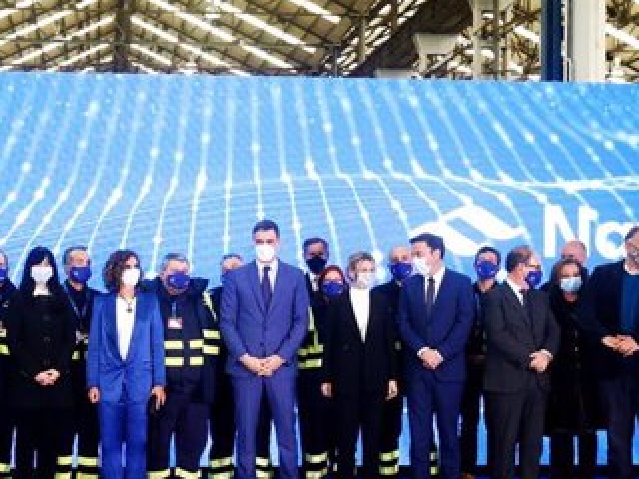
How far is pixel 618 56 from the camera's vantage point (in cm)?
2725

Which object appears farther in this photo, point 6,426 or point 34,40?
point 34,40

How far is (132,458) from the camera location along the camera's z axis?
22.7 ft

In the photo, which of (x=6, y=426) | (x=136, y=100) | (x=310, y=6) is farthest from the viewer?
(x=310, y=6)

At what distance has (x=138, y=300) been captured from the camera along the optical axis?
6950 millimetres

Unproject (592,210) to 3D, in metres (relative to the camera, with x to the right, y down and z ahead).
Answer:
(1.78, -0.19, 8.60)

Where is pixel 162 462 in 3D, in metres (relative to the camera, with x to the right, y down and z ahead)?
(-0.87, 1.23, 7.08)

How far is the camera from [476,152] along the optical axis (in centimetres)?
854

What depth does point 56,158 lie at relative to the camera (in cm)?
801

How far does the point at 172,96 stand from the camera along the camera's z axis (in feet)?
26.8

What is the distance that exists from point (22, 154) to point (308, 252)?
192 centimetres

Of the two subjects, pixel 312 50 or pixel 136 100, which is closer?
pixel 136 100

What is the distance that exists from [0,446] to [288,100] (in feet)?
9.61

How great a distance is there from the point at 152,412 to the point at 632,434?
2642 millimetres

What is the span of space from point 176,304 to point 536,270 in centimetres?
200

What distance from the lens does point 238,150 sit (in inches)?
325

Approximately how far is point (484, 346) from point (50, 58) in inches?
1087

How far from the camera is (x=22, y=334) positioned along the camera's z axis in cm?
667

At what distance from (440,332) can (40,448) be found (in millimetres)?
2241

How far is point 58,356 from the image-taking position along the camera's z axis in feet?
21.9

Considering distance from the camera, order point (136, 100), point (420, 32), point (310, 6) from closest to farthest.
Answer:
1. point (136, 100)
2. point (420, 32)
3. point (310, 6)

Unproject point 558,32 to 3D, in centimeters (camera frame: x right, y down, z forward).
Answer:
(261, -227, 1431)

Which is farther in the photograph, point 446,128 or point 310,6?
point 310,6
